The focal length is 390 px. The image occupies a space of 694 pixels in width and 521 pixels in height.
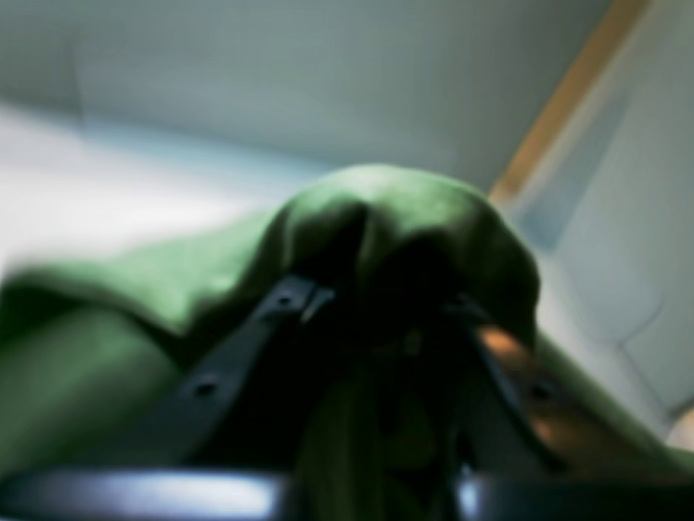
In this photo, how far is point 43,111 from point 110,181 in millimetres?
152

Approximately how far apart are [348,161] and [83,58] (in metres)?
0.361

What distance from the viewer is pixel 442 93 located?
575 mm

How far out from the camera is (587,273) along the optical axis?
587 mm

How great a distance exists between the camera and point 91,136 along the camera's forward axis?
0.507 metres

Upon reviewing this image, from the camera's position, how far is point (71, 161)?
46.8 centimetres

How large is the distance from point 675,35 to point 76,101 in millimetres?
793

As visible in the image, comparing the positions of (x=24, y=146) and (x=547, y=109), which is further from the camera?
(x=547, y=109)

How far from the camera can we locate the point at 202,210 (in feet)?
1.560

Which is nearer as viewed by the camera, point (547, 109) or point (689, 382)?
point (689, 382)

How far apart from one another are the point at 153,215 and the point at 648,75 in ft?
2.212

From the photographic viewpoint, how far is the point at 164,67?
20.09 inches

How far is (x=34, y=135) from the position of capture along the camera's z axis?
477 millimetres

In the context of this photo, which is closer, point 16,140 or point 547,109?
point 16,140

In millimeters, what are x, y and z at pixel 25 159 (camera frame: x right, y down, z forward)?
(-349, -110, 447)

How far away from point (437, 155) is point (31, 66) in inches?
21.86

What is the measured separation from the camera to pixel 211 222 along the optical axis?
463 millimetres

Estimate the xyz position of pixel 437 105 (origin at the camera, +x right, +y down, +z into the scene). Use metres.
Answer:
(0.137, -0.234, 0.587)

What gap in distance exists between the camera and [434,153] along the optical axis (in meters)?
0.647

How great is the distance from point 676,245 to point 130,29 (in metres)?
0.724

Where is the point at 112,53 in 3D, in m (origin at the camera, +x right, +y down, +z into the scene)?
(-0.282, -0.250, 0.492)
